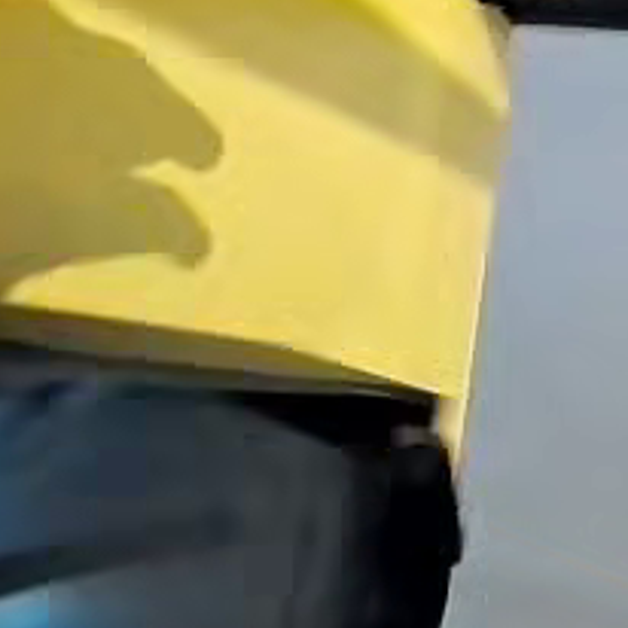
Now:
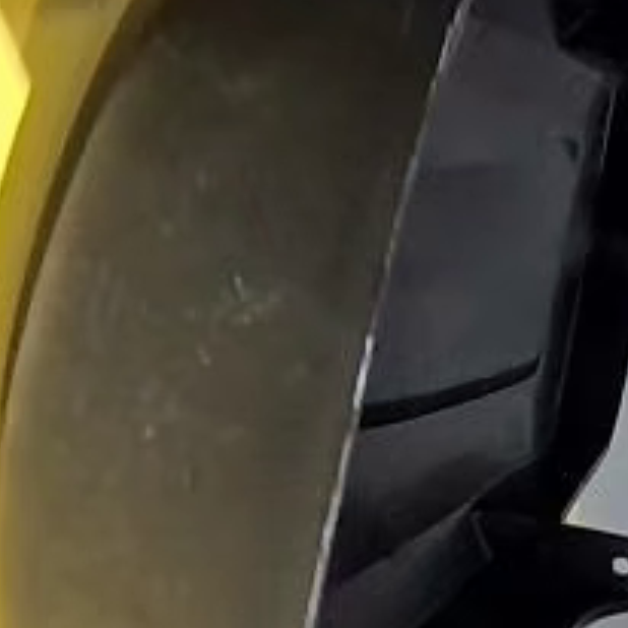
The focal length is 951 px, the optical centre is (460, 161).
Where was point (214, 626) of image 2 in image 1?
out of view
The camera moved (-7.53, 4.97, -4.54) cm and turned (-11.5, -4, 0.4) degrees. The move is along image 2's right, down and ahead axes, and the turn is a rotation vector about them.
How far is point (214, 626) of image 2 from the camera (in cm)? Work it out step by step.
Same point in image 1: out of view, so can't triangulate
Estimated depth ~ 10.0 cm
